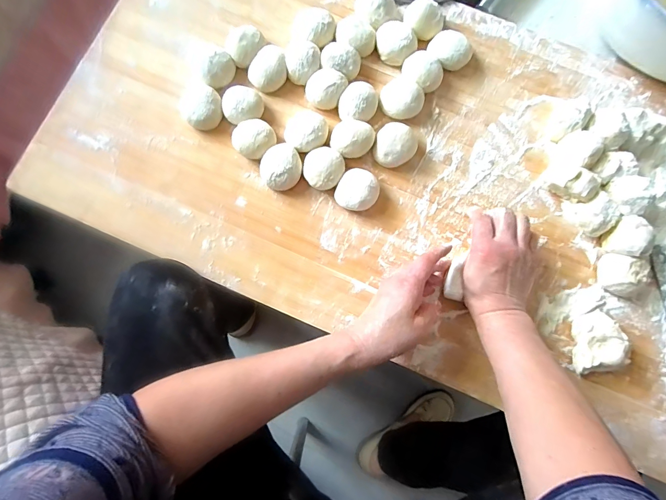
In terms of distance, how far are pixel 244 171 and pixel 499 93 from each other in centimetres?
35.9

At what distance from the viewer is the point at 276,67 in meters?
0.472

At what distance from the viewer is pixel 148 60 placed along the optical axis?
0.501m

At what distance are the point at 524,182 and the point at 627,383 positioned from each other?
271mm

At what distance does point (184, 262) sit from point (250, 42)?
0.297 meters

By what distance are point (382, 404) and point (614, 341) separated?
580 mm

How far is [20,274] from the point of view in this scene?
2.581 feet

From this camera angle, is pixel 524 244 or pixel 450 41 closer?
pixel 524 244

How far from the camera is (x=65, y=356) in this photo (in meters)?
0.644

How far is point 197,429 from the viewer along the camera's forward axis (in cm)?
31.4

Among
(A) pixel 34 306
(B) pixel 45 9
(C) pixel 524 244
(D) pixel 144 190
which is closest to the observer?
(C) pixel 524 244

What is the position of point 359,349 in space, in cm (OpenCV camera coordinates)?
(2.5, 9.5, 34.9)

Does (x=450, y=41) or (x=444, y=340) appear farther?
(x=450, y=41)

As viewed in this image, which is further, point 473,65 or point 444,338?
point 473,65

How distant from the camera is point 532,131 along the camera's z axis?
1.601ft

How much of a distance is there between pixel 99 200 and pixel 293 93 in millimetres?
286

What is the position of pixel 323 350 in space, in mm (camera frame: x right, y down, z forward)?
(-9, 96, 349)

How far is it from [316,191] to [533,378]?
312 millimetres

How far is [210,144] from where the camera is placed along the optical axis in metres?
0.483

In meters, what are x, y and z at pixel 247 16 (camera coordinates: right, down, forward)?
(-0.121, -0.329, 0.517)

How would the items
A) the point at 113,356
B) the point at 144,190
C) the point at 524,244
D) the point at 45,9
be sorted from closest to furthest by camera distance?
the point at 113,356
the point at 524,244
the point at 144,190
the point at 45,9

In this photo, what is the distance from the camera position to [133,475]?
26.9cm

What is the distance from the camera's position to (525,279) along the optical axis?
16.22 inches
